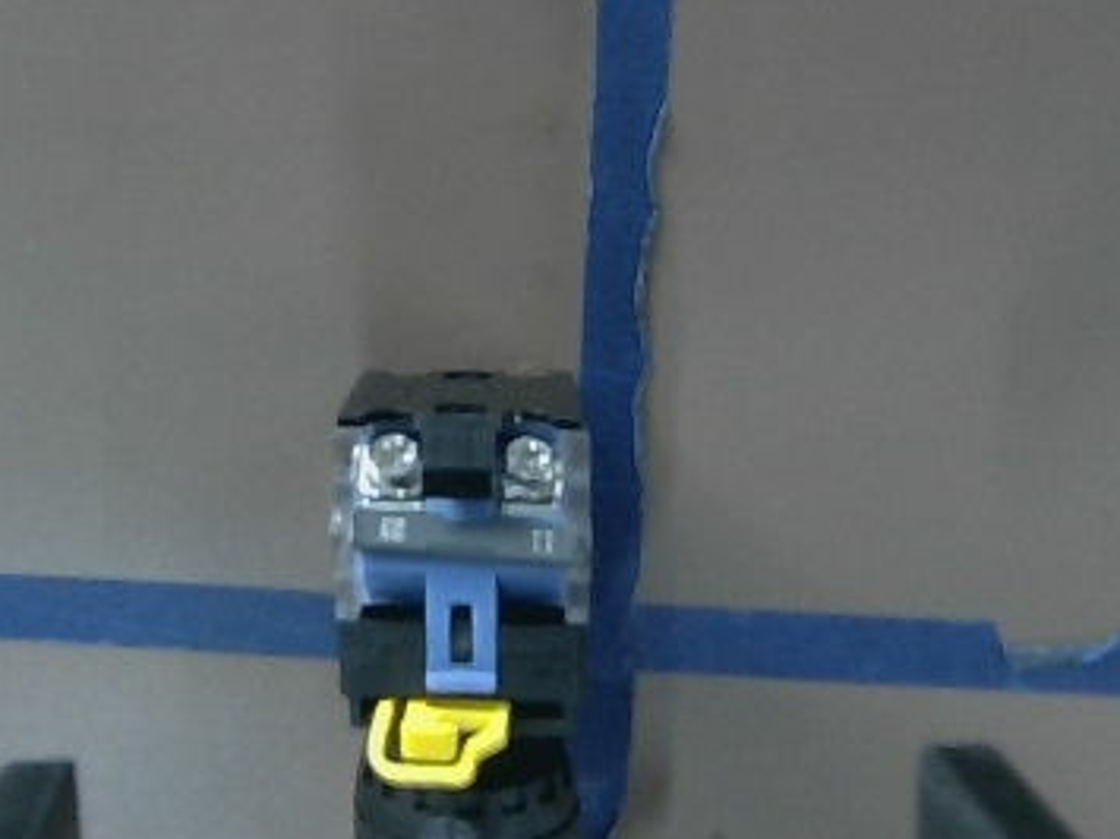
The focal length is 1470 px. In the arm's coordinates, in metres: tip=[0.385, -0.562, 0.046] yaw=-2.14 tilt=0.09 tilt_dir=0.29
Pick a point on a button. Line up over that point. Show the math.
Button: at (459, 720)
Spot straight below the gripper: (492, 764)
Gap right in the picture ≈ -0.004 m
Gap up in the picture ≈ 0.005 m
Picture right, in the arm's axes = (cos(yaw), sin(yaw)) = (cos(-2.14), sin(-2.14)) = (-0.539, -0.842)
Picture up, in the arm's axes = (-sin(yaw), cos(yaw)) = (0.842, -0.539)
Move = gap right · picture right + gap up · picture up = -0.004 · (-0.539, -0.842) + 0.005 · (0.842, -0.539) = (0.006, 0.001) m
Goal = tip + move = (0.385, -0.562) + (0.006, 0.001) = (0.391, -0.561) m
Length of the move = √(0.006² + 0.001²) = 0.006 m
Lined up already (within 0.02 m)? 0.006 < 0.02, so yes
